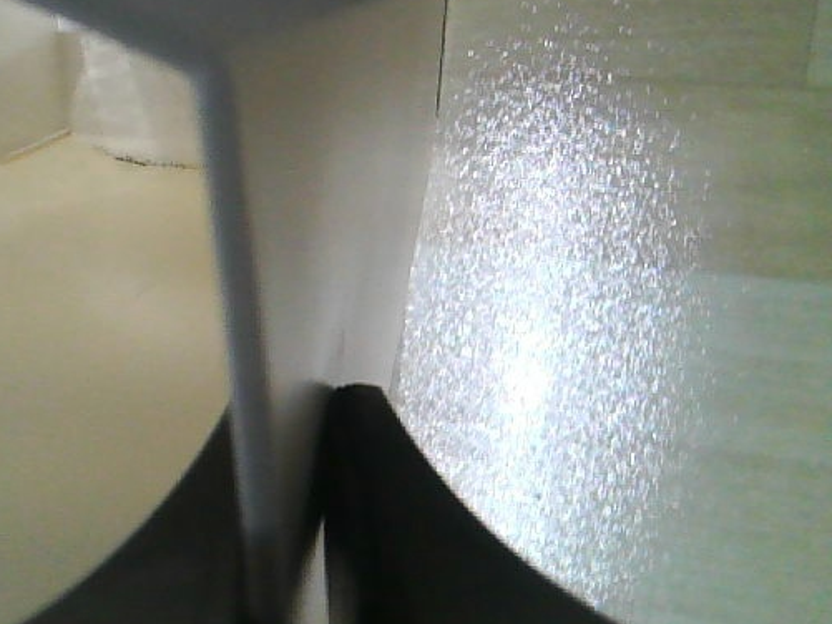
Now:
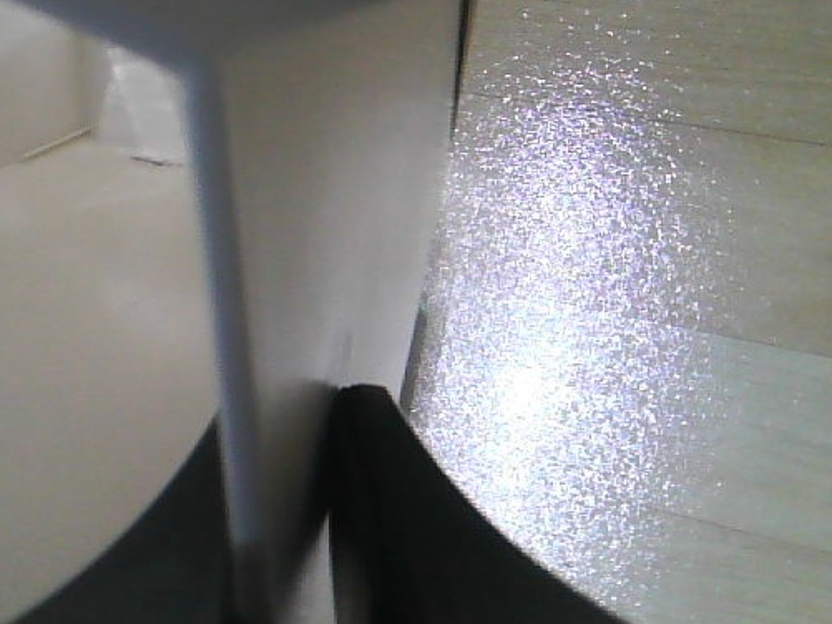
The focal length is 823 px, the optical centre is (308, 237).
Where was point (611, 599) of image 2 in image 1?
[609, 529]
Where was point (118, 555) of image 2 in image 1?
on the gripper
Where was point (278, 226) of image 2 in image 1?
moved
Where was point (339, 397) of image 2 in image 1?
on the gripper
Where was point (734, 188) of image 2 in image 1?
[687, 136]
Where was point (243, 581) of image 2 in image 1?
on the gripper
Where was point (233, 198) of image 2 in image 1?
moved
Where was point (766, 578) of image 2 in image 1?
[750, 497]
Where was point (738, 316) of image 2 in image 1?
[700, 253]
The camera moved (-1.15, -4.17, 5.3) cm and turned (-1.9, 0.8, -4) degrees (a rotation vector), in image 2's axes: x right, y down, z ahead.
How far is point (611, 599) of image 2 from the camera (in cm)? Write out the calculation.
Same point in image 1: (609, 529)
Lens distortion: small
Without the rotation = (609, 529) rotated by (1.9, -0.8, 4) degrees = (573, 517)
Parallax in y = 517 - 599 = -82 px
Pixels from centre = 517 - 237 = 280 px
Depth = (focal length * move down - pixels from centre * move ahead) / parallax = (823 * (-4.17) - 280 * 5.3) / (-82) = (-3431.91 - 1484) / (-82) = -4915.91 / (-82) = 60.0 cm
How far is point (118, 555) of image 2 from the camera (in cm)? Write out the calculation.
Same point in image 1: it moves with the camera, so can't triangulate
Depth ~ 7.4 cm
